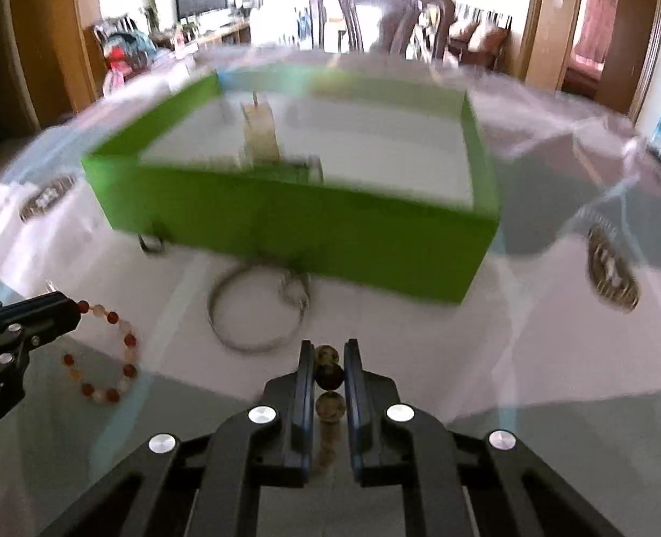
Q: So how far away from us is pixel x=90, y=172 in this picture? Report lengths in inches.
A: about 7.5 inches
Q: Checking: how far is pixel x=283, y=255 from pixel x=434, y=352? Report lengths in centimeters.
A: about 10.7 centimeters
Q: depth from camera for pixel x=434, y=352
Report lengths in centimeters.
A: about 17.6 centimeters
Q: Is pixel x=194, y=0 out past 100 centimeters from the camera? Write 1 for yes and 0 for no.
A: 1
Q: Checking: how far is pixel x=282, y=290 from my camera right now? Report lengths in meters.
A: about 0.204 meters
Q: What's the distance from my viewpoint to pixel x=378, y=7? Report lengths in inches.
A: about 30.5 inches
